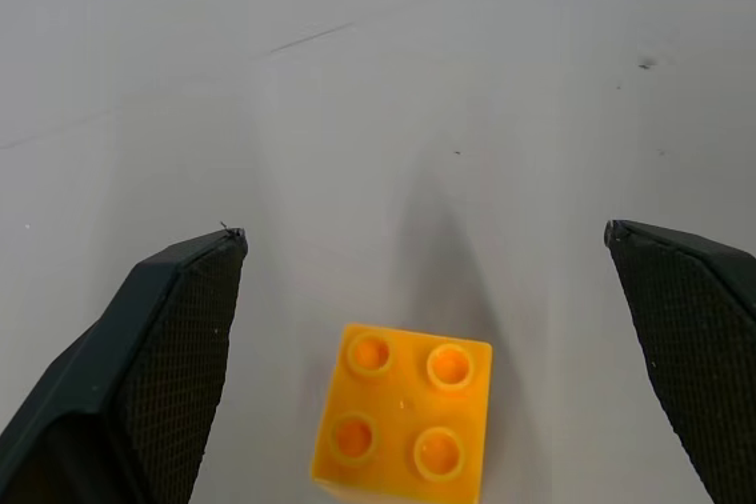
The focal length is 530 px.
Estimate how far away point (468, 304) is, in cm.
15.7
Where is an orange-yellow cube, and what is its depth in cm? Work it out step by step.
Pixel: (406, 434)
Opposite edges: (324, 405), (484, 434)
Size in pixels = √((484 − 324)² + (434 − 405)²) = 163 px
Actual size ≈ 3.4 cm
Depth = focal length × actual size ÷ size in pixels = 530 × 3.4 ÷ 163 = 11.1 cm
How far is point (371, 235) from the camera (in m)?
0.175
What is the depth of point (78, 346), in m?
0.063
